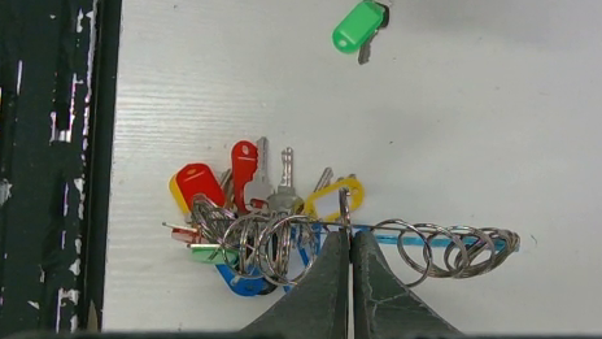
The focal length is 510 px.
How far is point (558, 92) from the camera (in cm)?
42.5
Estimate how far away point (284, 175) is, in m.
0.34
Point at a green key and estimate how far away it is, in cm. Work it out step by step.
Position in the image: (361, 25)
Opposite edges: (348, 15), (370, 38)
Size in pixels = √((370 − 348)² + (38 − 15)²) = 32 px
Actual size ≈ 2.4 cm
Distance = focal length × actual size / size in pixels = 510 × 2.4 / 32 = 38.2 cm
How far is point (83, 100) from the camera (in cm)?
31.1
